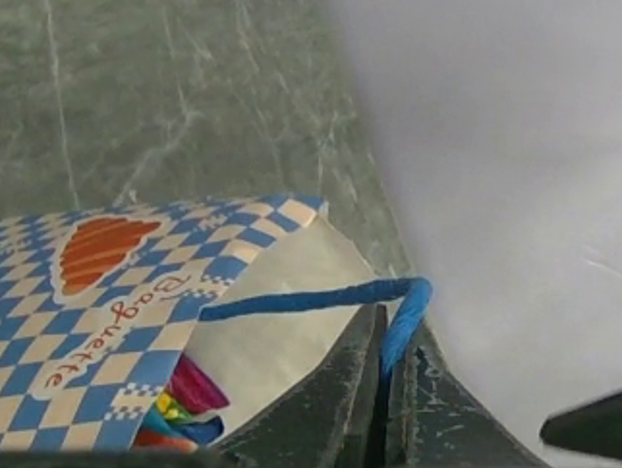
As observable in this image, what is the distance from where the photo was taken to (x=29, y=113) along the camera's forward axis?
565 millimetres

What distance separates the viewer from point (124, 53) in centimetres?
64.3

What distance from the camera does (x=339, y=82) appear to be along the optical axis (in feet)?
2.84

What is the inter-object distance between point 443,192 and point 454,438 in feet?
2.68

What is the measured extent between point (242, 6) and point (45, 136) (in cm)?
28.3

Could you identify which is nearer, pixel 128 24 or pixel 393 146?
pixel 128 24

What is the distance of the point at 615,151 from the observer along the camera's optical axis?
75.4cm

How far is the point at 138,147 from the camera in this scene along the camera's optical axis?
0.63 m

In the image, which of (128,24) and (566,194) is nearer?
(128,24)

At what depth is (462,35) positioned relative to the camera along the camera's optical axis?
2.712 ft

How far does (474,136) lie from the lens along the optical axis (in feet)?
2.77

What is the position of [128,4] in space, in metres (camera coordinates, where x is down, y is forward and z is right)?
(-0.191, 0.659, -0.150)

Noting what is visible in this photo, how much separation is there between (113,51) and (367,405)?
1.931 feet

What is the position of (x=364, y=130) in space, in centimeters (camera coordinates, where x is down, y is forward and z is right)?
(-11.9, 87.6, 6.3)

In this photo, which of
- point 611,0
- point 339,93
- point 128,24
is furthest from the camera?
point 339,93

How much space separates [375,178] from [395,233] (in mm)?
66

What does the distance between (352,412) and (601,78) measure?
2.423 ft

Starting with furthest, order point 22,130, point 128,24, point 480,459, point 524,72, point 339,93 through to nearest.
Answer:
point 339,93 > point 524,72 > point 128,24 > point 22,130 > point 480,459

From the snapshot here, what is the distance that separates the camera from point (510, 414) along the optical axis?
904mm

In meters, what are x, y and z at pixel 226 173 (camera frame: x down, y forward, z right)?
(-0.054, 0.694, -0.073)

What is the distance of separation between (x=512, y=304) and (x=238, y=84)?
1.313 ft

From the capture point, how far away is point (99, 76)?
61.7 cm

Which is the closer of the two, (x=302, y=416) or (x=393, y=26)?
(x=302, y=416)
